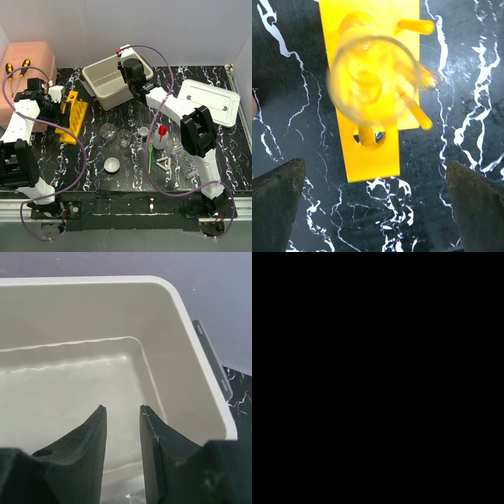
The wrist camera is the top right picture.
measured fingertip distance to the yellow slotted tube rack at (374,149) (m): 0.016
